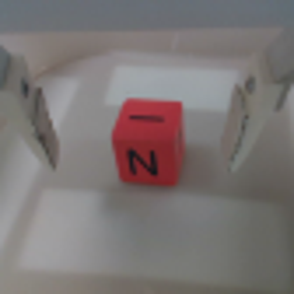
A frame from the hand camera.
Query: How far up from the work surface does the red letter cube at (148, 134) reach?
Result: 38 millimetres
